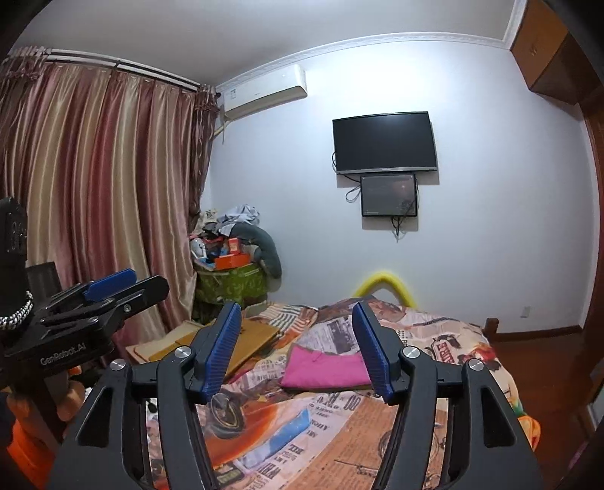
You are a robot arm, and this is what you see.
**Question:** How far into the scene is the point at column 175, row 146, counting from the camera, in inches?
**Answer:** Looks like 70 in.

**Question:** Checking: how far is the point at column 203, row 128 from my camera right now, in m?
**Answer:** Around 2.01 m.

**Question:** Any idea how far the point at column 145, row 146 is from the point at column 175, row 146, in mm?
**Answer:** Close to 322 mm.

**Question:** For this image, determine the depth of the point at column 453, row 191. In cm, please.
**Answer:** Approximately 130 cm.

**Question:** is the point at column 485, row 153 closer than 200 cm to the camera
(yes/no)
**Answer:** Yes

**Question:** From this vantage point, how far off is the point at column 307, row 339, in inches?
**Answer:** About 33 in.

